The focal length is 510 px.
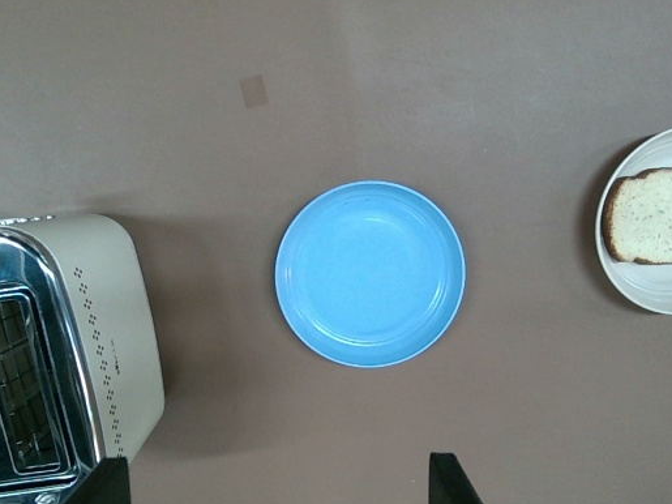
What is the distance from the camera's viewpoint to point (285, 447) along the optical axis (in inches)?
22.79

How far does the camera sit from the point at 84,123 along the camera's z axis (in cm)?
52.1

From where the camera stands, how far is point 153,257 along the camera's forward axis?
54.3 cm

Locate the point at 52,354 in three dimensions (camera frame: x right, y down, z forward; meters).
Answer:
(-0.215, 0.078, 0.369)

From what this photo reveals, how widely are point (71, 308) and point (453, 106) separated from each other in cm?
41.0

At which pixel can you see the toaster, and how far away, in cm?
(115, 333), 43.4 cm

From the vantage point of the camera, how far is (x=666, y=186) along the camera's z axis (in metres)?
0.537

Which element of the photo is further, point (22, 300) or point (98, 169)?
point (98, 169)

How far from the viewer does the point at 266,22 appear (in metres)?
0.516

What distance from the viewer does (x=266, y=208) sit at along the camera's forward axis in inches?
21.31

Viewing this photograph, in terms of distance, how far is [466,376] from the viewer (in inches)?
22.66

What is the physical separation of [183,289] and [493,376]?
1.191 feet

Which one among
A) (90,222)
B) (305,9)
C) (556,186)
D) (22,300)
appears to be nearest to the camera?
(22,300)

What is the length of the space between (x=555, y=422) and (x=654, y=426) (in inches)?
4.60

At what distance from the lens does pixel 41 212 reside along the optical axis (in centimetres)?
53.1

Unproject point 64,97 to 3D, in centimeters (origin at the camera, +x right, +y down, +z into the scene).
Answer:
(-28.2, -16.0, 51.7)

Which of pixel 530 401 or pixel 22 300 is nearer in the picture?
pixel 22 300

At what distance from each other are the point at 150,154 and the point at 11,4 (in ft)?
0.656
